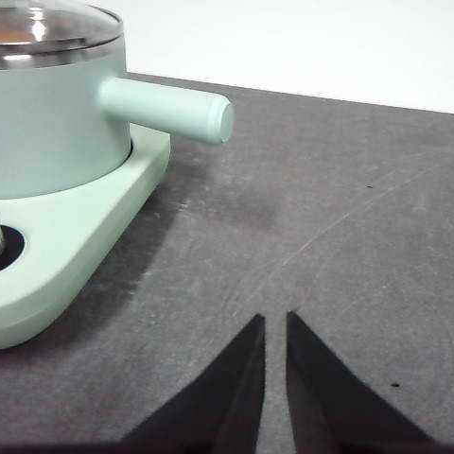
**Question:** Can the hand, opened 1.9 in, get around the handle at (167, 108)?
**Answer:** Yes

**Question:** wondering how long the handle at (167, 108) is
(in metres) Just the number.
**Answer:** 0.088

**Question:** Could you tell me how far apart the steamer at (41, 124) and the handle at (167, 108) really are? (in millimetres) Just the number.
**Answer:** 74

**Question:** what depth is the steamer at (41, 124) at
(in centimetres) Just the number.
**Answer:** 25.4

